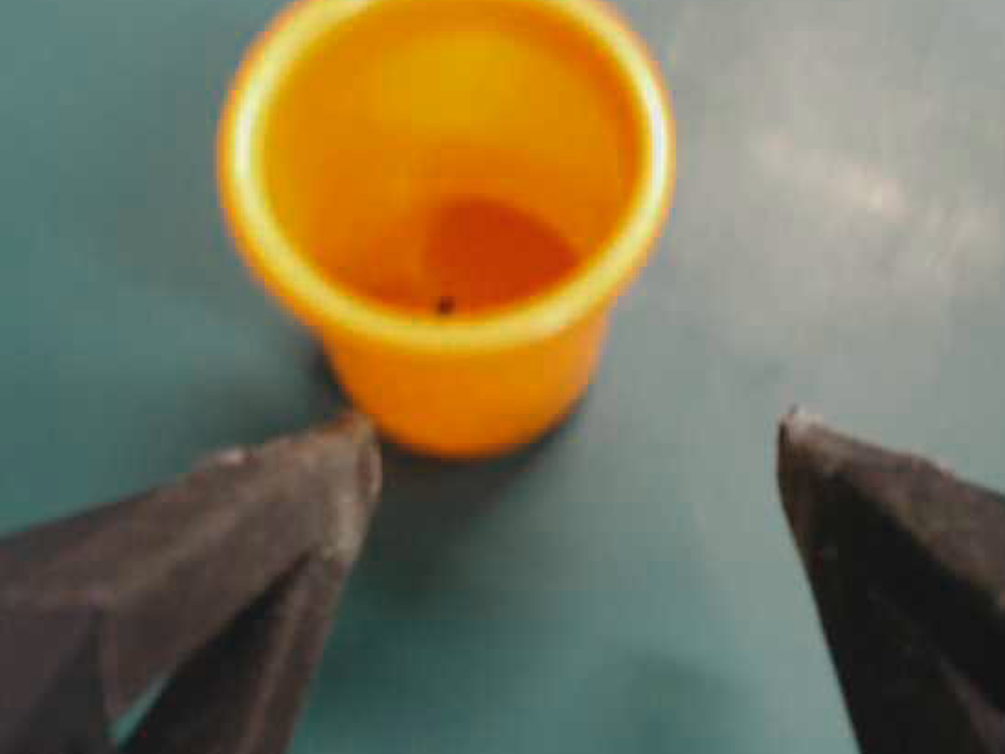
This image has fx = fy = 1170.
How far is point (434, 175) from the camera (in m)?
0.22
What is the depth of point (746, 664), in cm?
20.5
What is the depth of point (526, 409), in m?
0.20
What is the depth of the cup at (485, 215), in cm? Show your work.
Real size ≈ 6.2 cm
Edge pixels: (228, 215), (667, 215)
Apparent size = 667 - 228 = 439 px
Distance from the camera = focal length × real size / apparent size = 1170 × 6.2 / 439 = 16.5 cm
